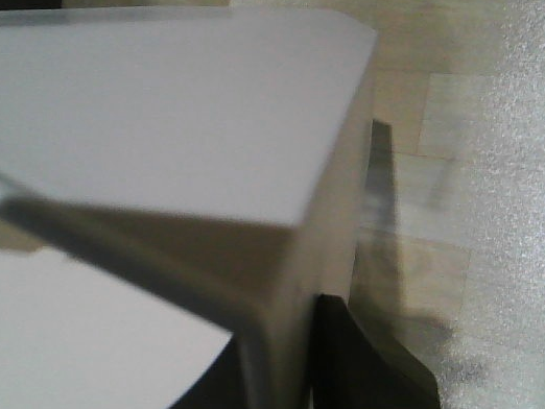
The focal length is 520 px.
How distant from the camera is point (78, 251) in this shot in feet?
0.236

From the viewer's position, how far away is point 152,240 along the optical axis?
74 mm

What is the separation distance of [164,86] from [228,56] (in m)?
0.030

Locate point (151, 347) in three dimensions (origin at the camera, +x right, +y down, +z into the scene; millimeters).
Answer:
(-69, 83, 302)

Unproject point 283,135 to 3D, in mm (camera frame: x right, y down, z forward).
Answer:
(2, -13, 99)

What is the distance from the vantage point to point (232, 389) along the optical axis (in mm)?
79

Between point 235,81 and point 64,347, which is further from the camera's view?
point 64,347

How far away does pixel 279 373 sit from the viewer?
0.292 feet

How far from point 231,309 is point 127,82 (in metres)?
0.064

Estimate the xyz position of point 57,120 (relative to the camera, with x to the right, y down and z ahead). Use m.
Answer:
(-0.037, -0.015, 0.093)

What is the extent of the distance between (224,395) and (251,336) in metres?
0.021

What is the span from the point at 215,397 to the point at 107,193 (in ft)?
0.111

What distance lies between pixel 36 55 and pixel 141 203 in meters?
0.060

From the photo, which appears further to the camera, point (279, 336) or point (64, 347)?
point (64, 347)

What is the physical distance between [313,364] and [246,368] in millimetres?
13

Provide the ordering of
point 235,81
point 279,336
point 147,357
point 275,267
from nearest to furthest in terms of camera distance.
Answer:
point 275,267 → point 279,336 → point 235,81 → point 147,357

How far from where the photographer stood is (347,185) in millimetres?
153

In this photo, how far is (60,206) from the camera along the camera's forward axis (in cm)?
7.5

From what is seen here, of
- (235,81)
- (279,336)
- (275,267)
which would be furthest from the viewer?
(235,81)

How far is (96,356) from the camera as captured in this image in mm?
302

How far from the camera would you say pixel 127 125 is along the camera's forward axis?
95 millimetres

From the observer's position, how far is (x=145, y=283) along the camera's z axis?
6.9 centimetres

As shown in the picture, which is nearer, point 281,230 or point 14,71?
point 281,230
